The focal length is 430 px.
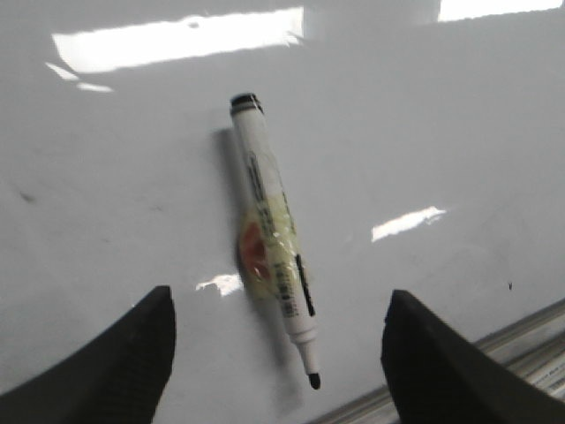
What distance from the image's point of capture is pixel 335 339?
0.681 feet

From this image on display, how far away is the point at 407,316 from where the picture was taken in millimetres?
98

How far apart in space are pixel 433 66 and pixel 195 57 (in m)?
0.148

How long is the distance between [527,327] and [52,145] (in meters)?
0.273

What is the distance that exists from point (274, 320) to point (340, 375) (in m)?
0.042

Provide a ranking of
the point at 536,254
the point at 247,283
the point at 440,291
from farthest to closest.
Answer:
the point at 536,254, the point at 440,291, the point at 247,283

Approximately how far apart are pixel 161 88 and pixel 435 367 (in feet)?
0.530

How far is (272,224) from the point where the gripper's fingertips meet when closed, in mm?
82

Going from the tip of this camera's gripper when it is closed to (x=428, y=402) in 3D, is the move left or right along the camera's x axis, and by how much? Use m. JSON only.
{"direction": "right", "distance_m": 0.029}

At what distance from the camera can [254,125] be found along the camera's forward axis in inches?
7.94

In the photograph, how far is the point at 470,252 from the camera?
0.254m

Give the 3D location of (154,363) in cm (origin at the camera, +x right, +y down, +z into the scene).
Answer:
(-2.7, 3.6, 9.4)

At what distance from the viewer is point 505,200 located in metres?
0.273

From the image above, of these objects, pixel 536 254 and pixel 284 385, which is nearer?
pixel 284 385

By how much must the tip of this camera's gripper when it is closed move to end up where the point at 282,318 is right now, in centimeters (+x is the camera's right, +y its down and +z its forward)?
(0.0, 2.4, 8.4)

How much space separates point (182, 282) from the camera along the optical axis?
18.4cm

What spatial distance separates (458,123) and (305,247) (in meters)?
0.133

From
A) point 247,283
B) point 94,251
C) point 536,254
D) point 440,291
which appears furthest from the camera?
point 536,254

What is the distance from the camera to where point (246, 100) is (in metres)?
0.202

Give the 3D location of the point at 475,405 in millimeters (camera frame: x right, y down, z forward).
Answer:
(30, 33, 68)

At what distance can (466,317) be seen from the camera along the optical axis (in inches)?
9.58

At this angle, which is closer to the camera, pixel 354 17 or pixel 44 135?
pixel 44 135

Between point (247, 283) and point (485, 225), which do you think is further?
point (485, 225)

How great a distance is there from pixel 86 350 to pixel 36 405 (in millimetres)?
17

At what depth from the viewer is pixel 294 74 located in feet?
0.743

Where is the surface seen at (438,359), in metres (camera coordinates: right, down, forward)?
(0.029, 0.031, 0.083)

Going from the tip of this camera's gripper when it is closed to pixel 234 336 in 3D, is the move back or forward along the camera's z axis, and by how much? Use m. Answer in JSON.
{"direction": "forward", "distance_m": 0.071}
